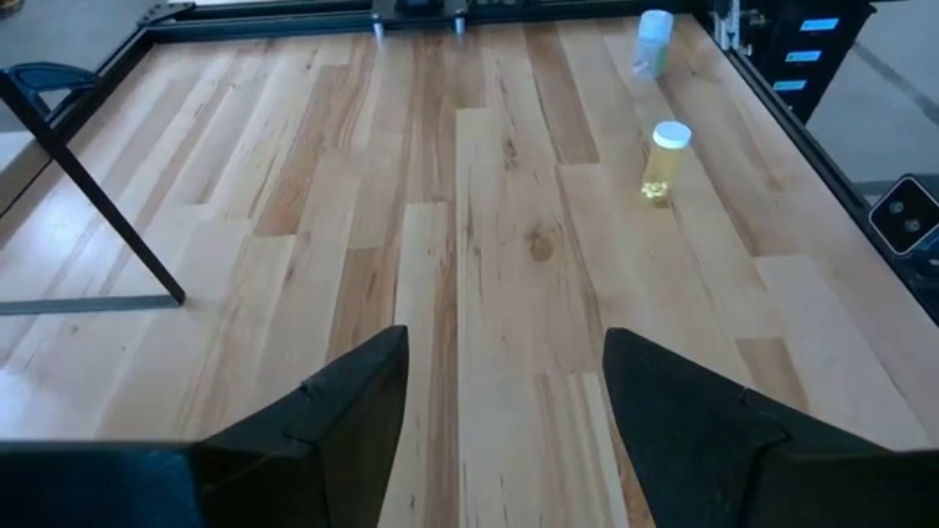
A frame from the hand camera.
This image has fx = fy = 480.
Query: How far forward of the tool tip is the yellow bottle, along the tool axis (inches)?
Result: 10.8 in.
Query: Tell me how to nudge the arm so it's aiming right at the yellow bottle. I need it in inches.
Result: Right: 5.5 in, up: 1.1 in.
